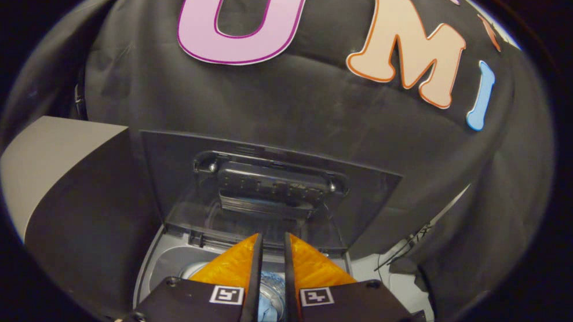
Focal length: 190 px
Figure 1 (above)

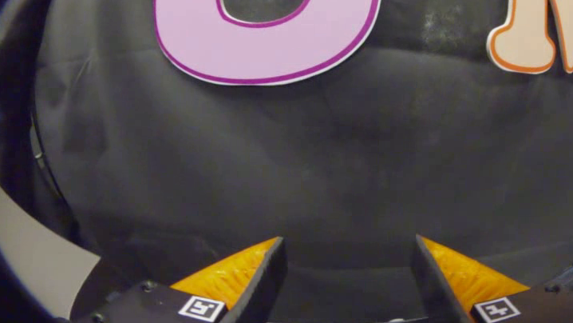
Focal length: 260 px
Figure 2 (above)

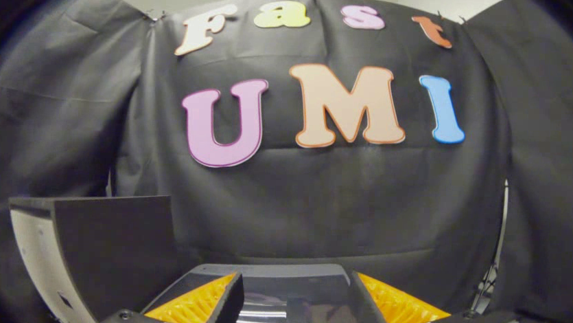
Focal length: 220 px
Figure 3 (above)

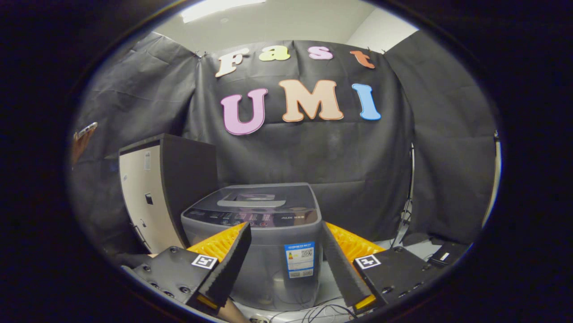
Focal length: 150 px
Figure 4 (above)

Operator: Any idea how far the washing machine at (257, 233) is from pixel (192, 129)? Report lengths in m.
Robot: 0.862
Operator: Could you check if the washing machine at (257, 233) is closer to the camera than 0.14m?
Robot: nope
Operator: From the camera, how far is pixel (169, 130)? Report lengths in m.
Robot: 0.599
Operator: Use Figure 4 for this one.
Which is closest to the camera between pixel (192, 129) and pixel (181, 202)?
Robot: pixel (181, 202)
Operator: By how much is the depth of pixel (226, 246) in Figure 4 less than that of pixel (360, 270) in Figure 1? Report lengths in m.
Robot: 0.870
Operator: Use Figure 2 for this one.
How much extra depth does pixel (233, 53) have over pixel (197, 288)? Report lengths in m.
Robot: 0.159
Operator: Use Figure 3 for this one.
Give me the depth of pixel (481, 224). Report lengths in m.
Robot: 0.565
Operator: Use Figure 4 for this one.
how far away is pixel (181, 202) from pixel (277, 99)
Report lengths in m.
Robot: 0.714
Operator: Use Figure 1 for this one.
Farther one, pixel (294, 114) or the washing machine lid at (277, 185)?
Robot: pixel (294, 114)
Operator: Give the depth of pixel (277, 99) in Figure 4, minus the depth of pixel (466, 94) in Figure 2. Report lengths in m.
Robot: 0.510
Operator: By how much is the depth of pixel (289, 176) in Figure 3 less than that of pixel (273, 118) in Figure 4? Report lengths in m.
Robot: 0.103
